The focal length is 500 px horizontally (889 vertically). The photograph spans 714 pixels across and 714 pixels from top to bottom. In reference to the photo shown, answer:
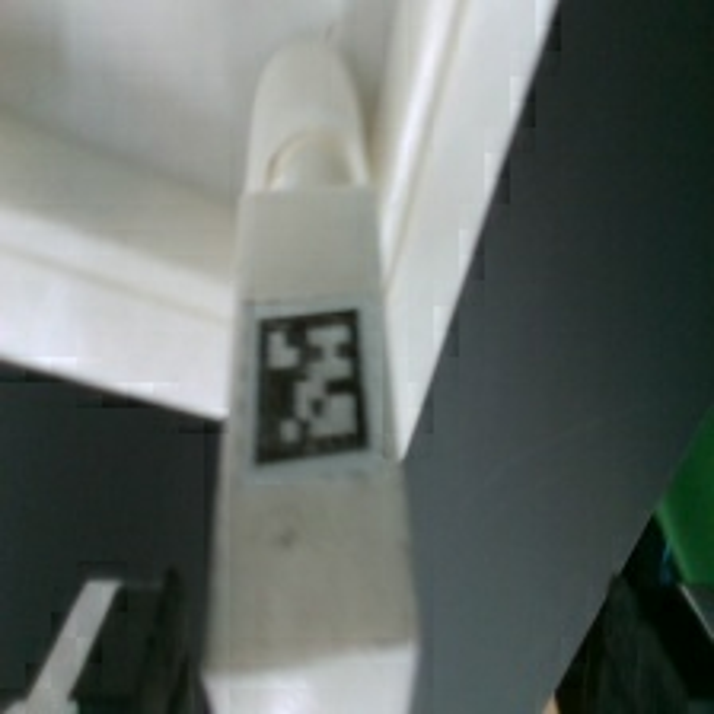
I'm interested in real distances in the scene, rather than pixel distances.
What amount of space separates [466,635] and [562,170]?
0.15 meters

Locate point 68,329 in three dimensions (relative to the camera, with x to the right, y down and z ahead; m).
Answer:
(-0.081, -0.003, 0.139)

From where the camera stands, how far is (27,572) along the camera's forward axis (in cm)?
21.6

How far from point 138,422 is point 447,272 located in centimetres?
12.3

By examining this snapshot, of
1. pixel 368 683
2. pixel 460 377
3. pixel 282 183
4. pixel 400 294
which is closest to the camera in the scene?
pixel 368 683

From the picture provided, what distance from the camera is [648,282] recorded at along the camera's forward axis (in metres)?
0.19

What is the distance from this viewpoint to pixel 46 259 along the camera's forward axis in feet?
0.43

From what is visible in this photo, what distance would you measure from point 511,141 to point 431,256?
1.67 inches

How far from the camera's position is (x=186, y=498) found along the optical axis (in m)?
0.21

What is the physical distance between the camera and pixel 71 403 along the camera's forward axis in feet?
0.61

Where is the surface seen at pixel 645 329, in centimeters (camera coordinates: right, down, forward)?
(11.3, -0.5, 20.2)

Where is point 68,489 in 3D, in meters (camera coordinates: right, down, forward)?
(-0.117, 0.031, 0.202)

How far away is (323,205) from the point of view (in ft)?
0.36

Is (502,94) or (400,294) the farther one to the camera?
(400,294)

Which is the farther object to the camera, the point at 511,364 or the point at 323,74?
the point at 511,364

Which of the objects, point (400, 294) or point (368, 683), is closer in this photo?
point (368, 683)

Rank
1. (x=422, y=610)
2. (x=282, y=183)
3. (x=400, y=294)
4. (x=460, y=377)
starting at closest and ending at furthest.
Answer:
(x=282, y=183)
(x=400, y=294)
(x=460, y=377)
(x=422, y=610)

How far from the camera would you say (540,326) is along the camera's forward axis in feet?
0.64

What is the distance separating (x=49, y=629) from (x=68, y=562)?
0.03 meters

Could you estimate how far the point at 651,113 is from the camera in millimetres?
166

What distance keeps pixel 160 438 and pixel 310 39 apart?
0.11m

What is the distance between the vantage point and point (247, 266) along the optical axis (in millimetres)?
101
